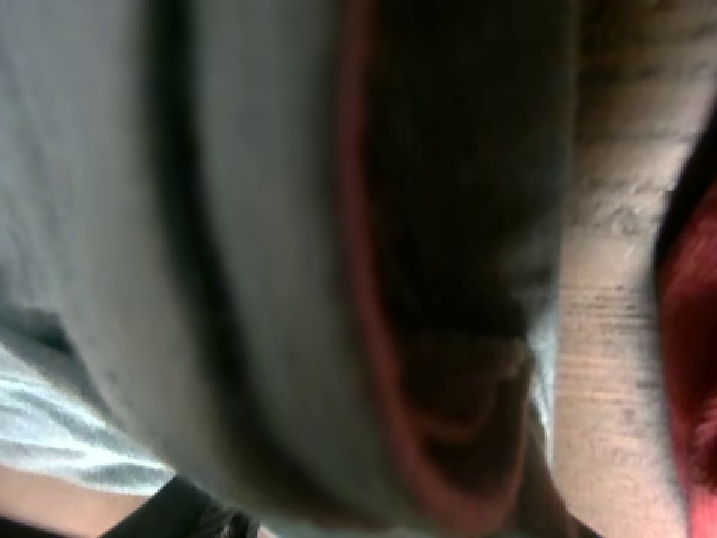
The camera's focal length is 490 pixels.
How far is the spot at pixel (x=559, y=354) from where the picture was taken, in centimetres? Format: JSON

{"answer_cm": 7.5}

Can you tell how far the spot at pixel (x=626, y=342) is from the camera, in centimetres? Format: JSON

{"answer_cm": 6.9}

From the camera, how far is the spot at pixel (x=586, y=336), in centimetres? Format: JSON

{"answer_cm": 7.1}

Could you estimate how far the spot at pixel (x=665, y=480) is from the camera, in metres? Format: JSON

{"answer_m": 0.091}

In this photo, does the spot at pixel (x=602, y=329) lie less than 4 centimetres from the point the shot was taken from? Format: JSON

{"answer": false}

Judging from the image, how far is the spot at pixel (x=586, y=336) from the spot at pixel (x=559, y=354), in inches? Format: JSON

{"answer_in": 0.2}

